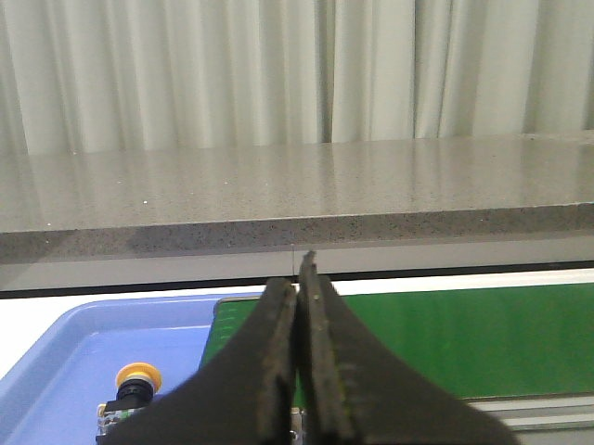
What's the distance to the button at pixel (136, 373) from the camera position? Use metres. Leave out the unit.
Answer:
0.398
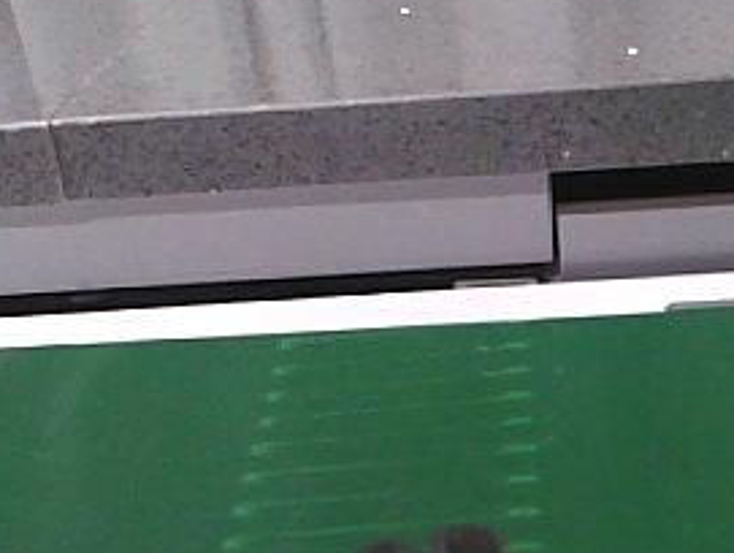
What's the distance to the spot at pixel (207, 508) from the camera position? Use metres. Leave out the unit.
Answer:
0.352
